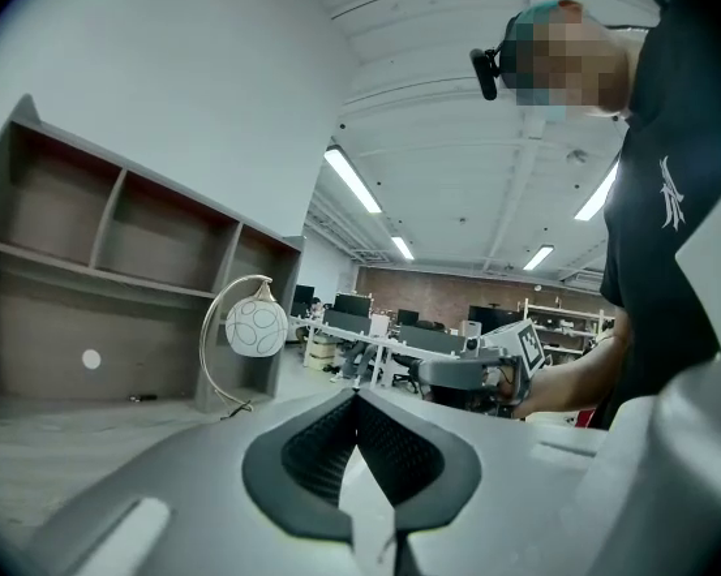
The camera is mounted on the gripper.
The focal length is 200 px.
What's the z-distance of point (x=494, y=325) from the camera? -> 4.03 metres
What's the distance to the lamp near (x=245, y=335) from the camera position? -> 0.34 metres
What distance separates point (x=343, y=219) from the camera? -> 3.73 metres
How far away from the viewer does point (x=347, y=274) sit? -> 5.46 metres
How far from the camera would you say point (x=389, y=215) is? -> 3.58 metres
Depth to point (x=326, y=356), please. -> 3.14 metres
